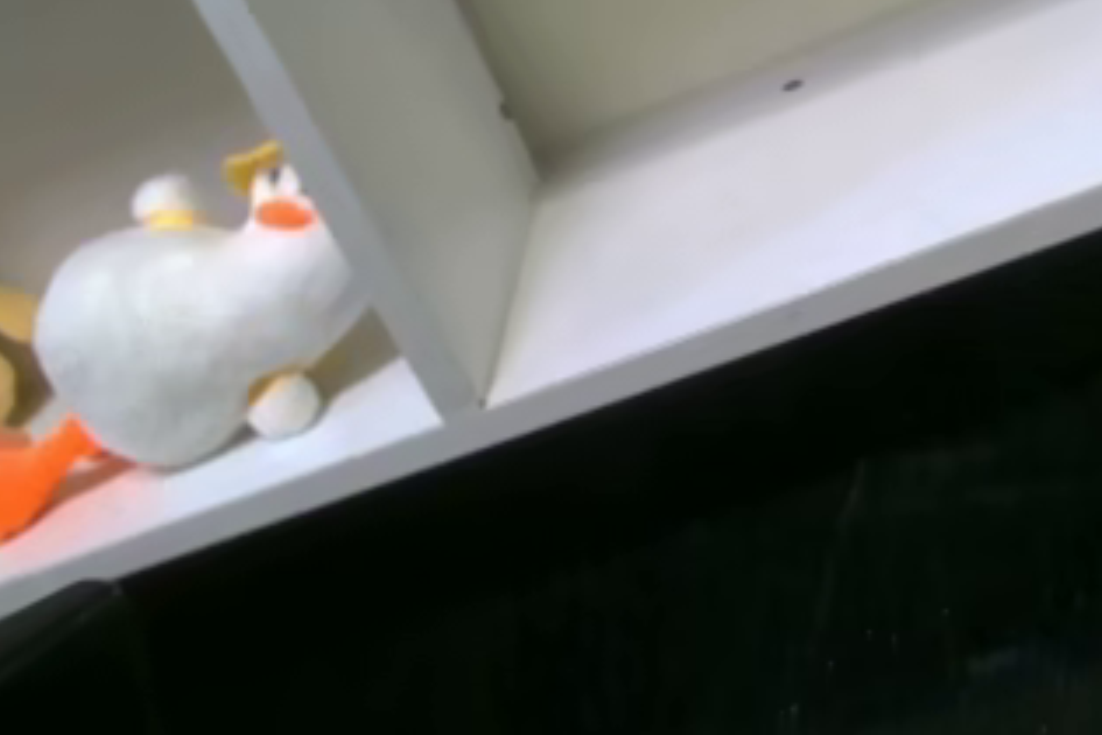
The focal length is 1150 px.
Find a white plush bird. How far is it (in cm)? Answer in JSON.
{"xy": [194, 309], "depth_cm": 33.9}
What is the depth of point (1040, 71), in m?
0.38
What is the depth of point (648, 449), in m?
0.43
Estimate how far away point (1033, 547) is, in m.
0.32
